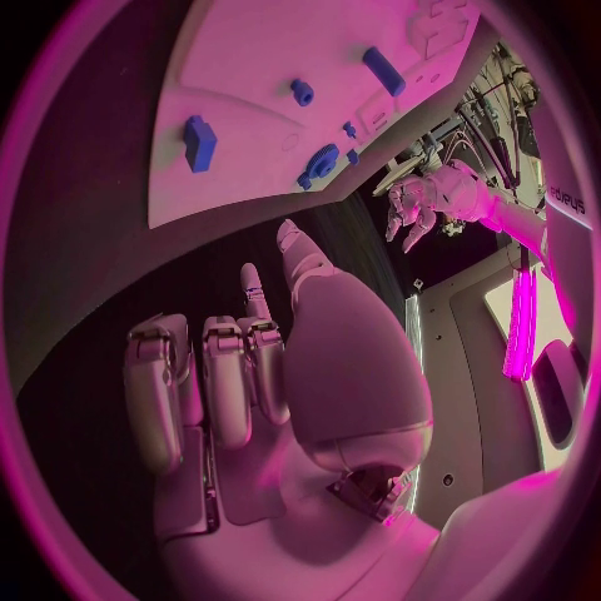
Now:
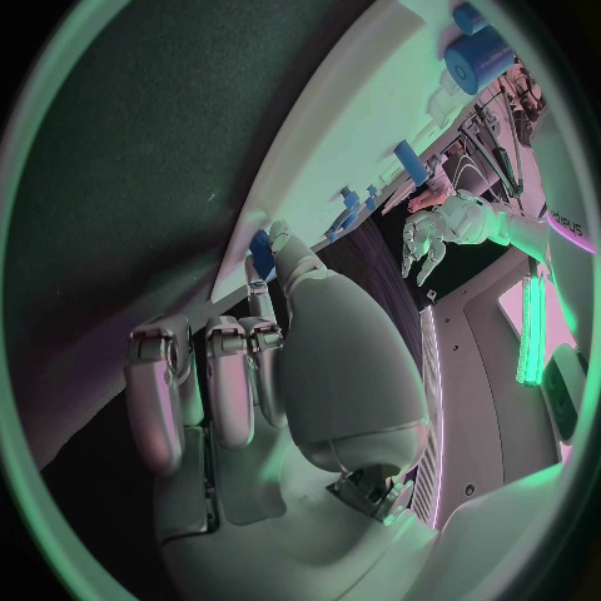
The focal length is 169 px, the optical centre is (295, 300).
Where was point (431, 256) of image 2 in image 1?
[419, 222]
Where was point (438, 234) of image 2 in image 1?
[428, 202]
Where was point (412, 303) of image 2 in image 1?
[398, 288]
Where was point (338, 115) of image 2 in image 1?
out of view
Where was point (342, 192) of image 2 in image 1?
[293, 89]
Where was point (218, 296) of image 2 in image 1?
[156, 223]
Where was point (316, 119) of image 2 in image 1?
out of view
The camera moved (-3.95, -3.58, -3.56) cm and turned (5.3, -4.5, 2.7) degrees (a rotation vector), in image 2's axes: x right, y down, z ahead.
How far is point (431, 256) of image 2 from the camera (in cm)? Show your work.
In image 1: (419, 222)
Lens distortion: too large to triangulate
Estimated depth ~ 30.6 cm
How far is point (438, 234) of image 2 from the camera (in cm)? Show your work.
In image 1: (428, 202)
Lens distortion: too large to triangulate
Estimated depth ~ 29.4 cm
